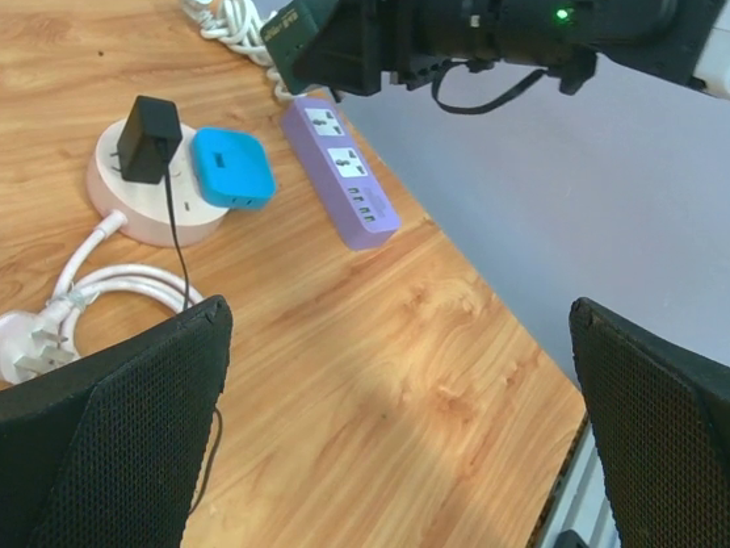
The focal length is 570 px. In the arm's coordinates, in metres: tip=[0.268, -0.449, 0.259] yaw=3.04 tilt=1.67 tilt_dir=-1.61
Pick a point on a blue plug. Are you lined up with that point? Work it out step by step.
Blue plug: at (226, 153)
Going straight down, the gripper lands: below the picture
Error right in the picture ≈ -0.039 m
Error up in the picture ≈ 0.258 m
Picture right, in the arm's axes = (cos(yaw), sin(yaw)) = (cos(3.04), sin(3.04)) = (-0.995, 0.101)
Picture up, in the arm's axes = (-sin(yaw), cos(yaw)) = (-0.101, -0.995)
Move = error right · picture right + error up · picture up = -0.039 · (-0.995, 0.101) + 0.258 · (-0.101, -0.995) = (0.013, -0.261) m
New position = tip + move = (0.268, -0.449) + (0.013, -0.261) = (0.281, -0.710) m
Distance to move = √(0.013² + (-0.261)²) = 0.261 m
Lined up (within 0.02 m)? 0.261 ≥ 0.02, so no
